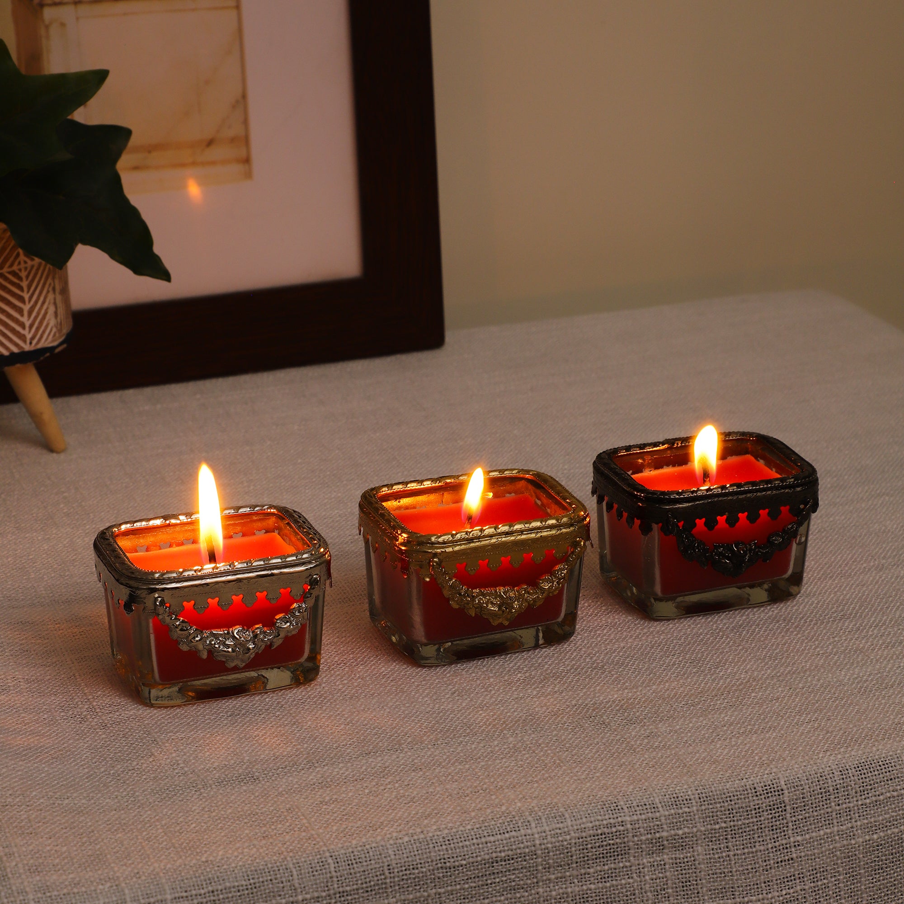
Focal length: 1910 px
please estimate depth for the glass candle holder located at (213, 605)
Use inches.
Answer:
22.0 inches
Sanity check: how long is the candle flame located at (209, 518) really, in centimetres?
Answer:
3.0 centimetres
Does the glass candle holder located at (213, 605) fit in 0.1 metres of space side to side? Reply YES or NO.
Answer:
YES
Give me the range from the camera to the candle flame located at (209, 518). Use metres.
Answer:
0.582 metres
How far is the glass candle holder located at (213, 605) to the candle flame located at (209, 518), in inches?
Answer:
1.3 inches
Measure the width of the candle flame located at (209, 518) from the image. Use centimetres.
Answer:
0.7 centimetres
